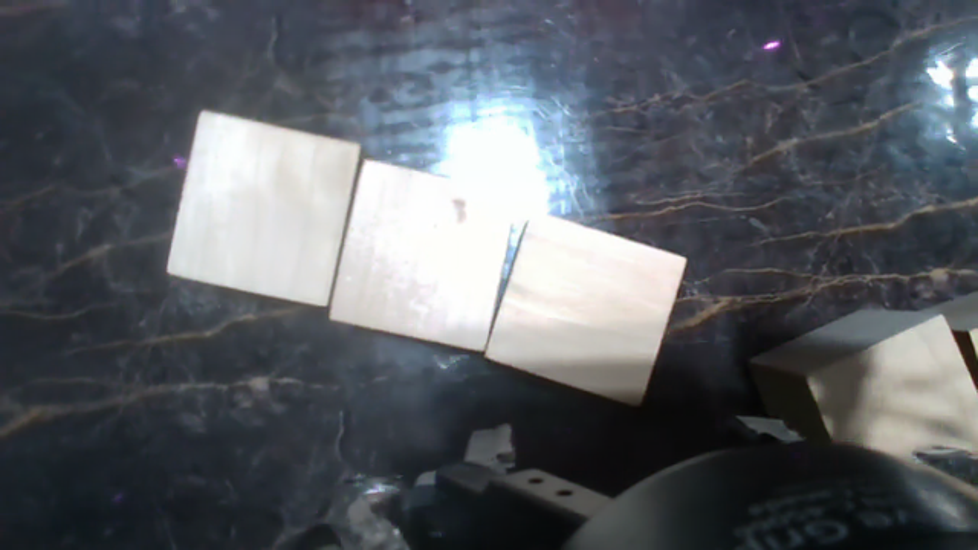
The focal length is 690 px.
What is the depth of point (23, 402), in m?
0.254
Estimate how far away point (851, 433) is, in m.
0.212
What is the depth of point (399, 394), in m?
0.258
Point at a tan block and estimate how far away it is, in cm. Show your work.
Position in the image: (422, 260)
Endpoints: (406, 334), (440, 178)
Size in the image = √((440 - 406)² + (334 - 178)²) = 160 px
True size ≈ 4.9 cm
Distance = focal length × true size / size in the image = 690 × 4.9 / 160 = 21.1 cm
